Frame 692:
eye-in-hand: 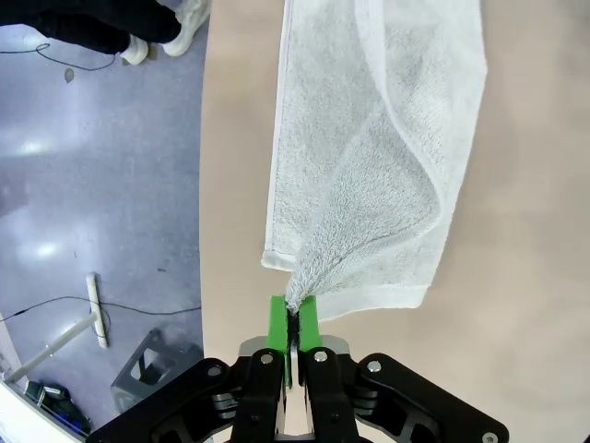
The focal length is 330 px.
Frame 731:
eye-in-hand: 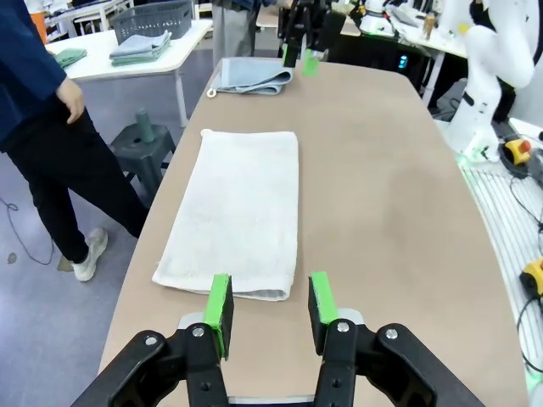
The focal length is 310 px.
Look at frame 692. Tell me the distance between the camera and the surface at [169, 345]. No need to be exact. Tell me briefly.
1.6 meters or so.
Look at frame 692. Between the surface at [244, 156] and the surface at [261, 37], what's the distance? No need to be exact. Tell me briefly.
~0.1 meters
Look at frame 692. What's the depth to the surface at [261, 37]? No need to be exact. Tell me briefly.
That's 0.3 meters.
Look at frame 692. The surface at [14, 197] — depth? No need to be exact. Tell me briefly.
Estimated at 1.7 meters.
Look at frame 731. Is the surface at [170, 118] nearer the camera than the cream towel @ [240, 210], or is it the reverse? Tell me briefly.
The cream towel @ [240, 210], I think.
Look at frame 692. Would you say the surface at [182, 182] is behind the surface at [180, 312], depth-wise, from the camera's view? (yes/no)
No
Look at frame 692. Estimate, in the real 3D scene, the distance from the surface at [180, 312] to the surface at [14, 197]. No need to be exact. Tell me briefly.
About 1.5 meters.
